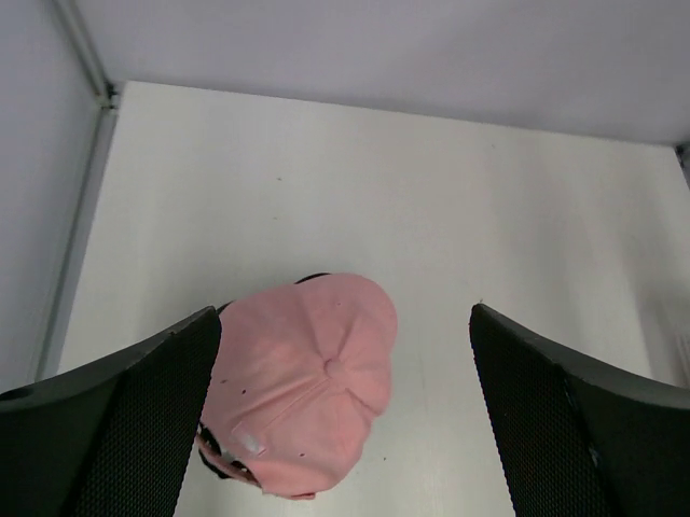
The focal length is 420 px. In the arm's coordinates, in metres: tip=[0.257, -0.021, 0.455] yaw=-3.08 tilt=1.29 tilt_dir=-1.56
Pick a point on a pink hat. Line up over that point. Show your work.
Pink hat: at (300, 387)
Spot straight below the gripper: (300, 375)
Error right in the image: about 0.001 m
Error up in the image: about -0.008 m
Image right, in the arm's axes = (cos(yaw), sin(yaw)) = (cos(-3.08), sin(-3.08)) = (-0.998, -0.062)
Image up, in the arm's axes = (-sin(yaw), cos(yaw)) = (0.062, -0.998)
Move = error right * image right + error up * image up = 0.001 * (-0.998, -0.062) + (-0.008) * (0.062, -0.998) = (-0.001, 0.008) m
New position = tip + move = (0.257, -0.021) + (-0.001, 0.008) = (0.256, -0.013) m
Distance to move = sqrt((-0.001)^2 + 0.008^2) = 0.008 m
Lined up before moving (within 0.02 m)? 0.008 < 0.02, so yes
